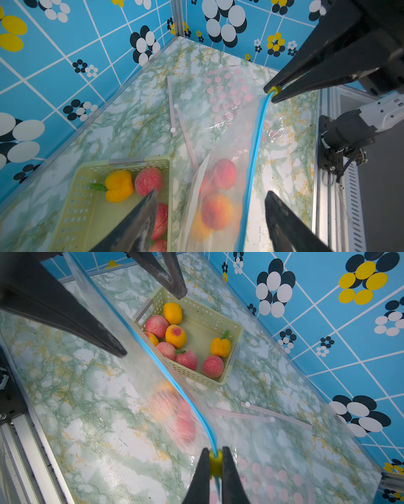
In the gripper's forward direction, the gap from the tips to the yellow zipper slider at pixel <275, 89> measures 7.4 centimeters.
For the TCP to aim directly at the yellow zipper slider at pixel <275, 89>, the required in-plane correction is 6.5 centimeters right and 4.9 centimeters up.
